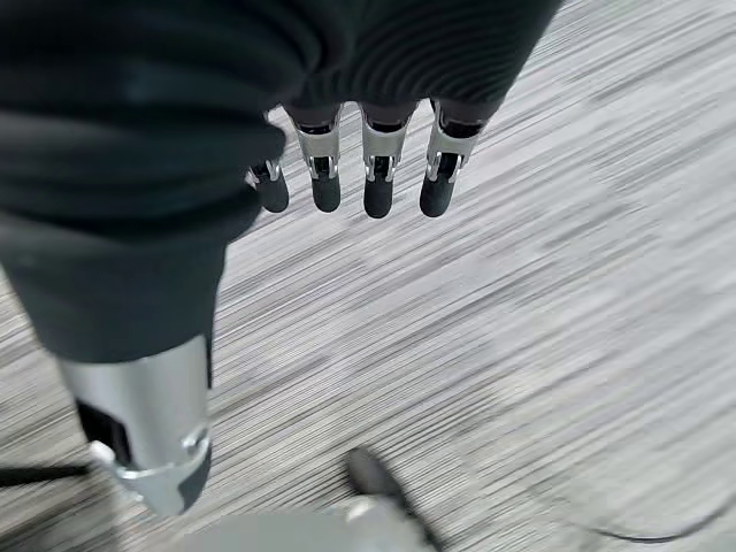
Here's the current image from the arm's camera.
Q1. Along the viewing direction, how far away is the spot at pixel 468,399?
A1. 56.4cm

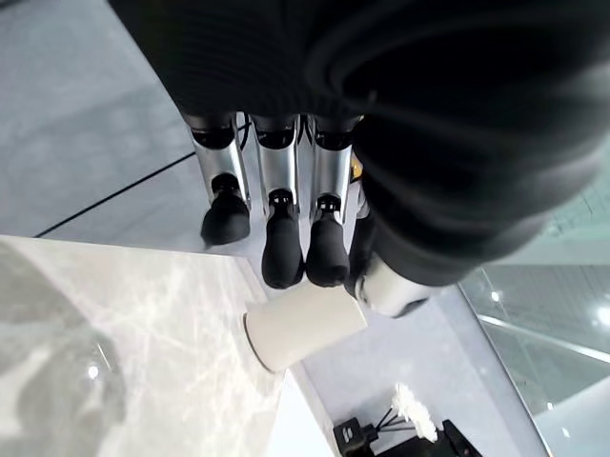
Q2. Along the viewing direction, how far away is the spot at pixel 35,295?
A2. 11.0cm

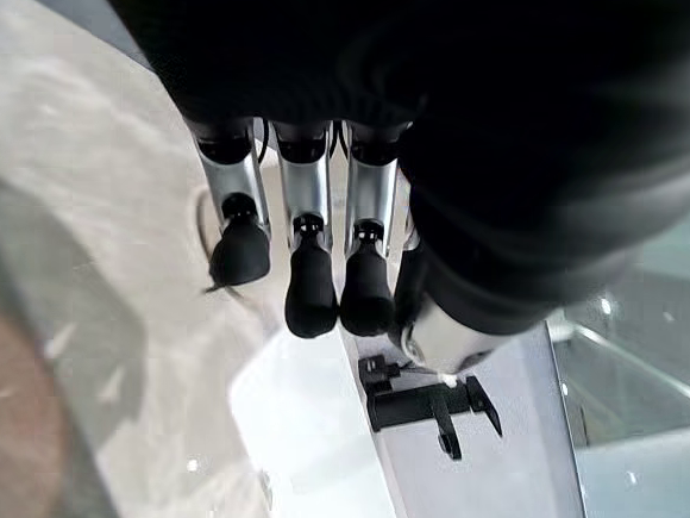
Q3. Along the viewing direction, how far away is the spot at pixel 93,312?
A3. 18.2cm

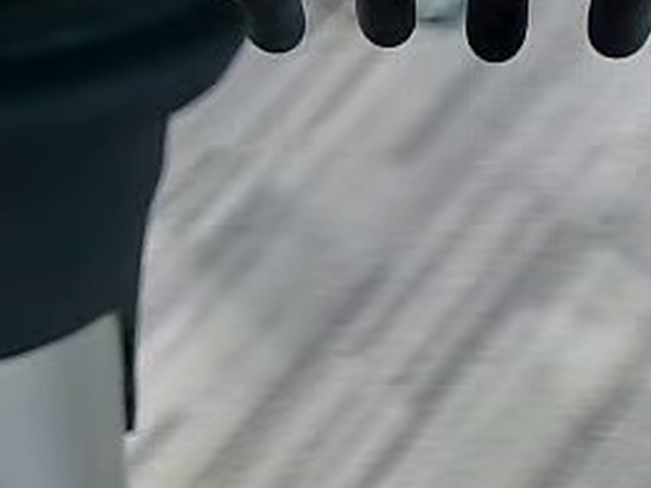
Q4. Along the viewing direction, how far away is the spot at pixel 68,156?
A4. 6.0cm

